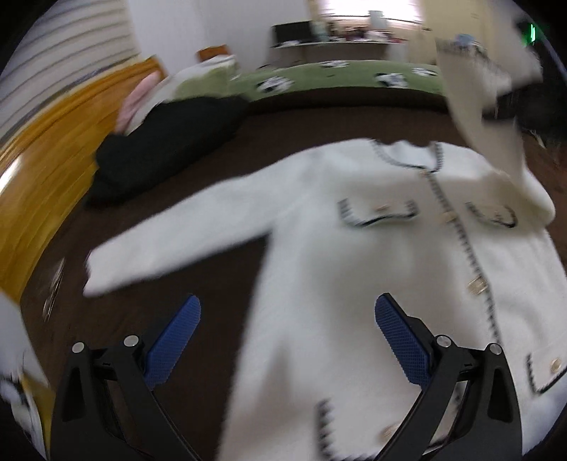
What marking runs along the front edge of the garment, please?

A dark, braid-like trim

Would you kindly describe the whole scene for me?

A white cardigan with dark trim is spread out on a dark brown bed cover, with one sleeve stretched out to the left. Two black gripper fingers with blue pads reach in from the bottom, and another dark device is at the upper right. Behind the bed, a desk or counter with items on it is visible in the blurry background.

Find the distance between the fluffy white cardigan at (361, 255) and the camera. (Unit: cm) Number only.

22.8

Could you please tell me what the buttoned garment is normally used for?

Wearing to keep warm

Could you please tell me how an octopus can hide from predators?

An octopus can change its skin colour and texture to blend in with its surroundings.

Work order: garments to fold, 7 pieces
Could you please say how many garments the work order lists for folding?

7 pieces

